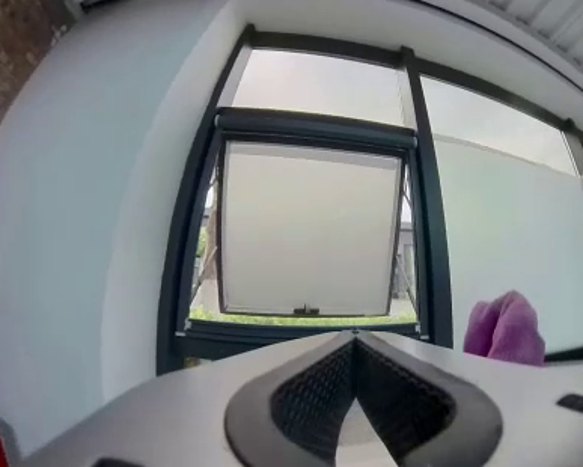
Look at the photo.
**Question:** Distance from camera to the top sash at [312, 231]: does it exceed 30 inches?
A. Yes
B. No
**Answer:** A. Yes

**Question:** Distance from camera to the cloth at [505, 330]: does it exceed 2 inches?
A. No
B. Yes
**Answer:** B. Yes

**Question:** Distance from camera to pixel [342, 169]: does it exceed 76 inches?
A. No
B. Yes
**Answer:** A. No

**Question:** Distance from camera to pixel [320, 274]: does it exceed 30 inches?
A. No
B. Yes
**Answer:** B. Yes

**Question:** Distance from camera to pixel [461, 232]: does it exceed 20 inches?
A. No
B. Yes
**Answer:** B. Yes

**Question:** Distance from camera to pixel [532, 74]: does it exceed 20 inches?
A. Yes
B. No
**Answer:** A. Yes

